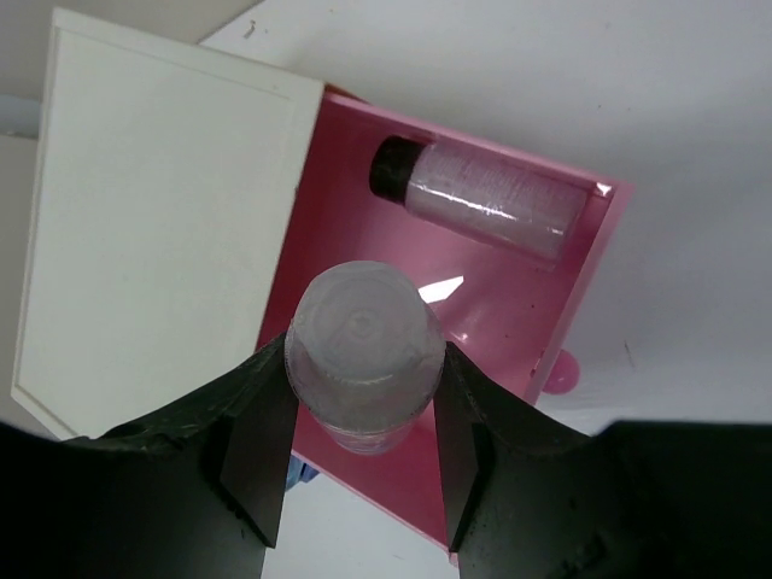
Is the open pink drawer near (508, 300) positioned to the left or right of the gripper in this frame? right
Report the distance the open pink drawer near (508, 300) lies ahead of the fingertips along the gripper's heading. about 11.0 cm
